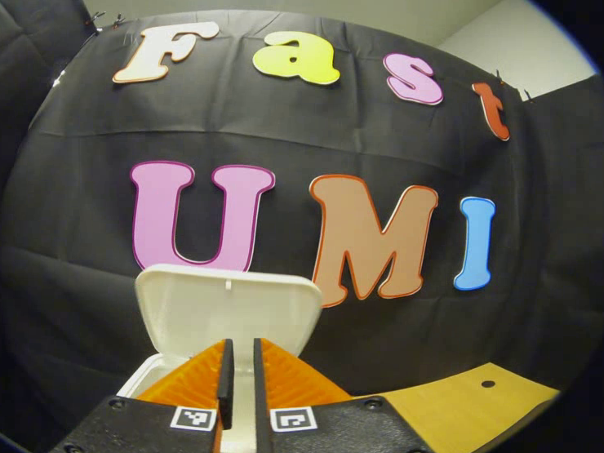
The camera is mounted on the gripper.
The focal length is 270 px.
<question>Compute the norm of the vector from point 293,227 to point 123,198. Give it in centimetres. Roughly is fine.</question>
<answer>36</answer>
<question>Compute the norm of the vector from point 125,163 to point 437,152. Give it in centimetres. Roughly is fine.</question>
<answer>74</answer>
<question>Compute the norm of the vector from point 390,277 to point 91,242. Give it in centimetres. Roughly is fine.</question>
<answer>65</answer>
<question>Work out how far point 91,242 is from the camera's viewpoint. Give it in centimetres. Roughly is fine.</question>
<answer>41</answer>
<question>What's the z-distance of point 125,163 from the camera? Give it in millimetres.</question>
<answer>438</answer>
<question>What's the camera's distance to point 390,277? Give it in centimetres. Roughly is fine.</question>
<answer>54</answer>
